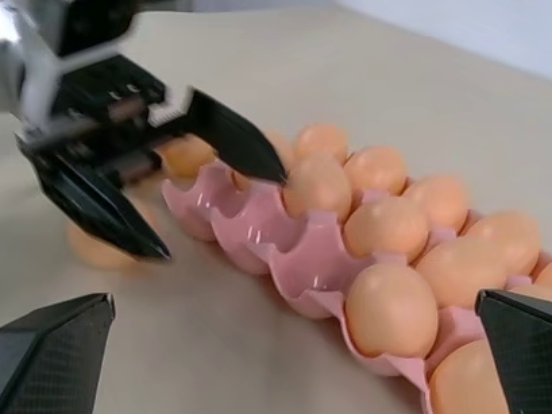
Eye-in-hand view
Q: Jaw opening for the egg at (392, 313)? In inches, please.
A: Probably around 1.6 inches.
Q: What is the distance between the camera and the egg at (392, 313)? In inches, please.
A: About 9.1 inches from the camera.
